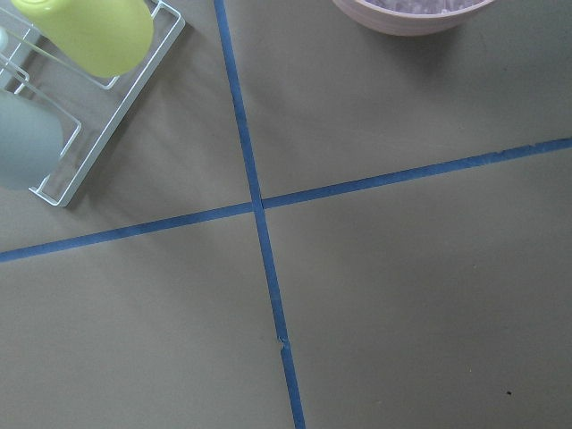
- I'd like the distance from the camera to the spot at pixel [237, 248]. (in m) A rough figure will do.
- Close to 0.40 m.
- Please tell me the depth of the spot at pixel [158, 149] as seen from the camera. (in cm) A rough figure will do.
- Looks like 41 cm.
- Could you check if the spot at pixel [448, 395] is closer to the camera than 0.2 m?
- Nope
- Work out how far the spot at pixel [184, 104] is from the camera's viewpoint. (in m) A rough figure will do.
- About 0.41 m from the camera.
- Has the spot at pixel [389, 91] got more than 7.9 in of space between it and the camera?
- Yep
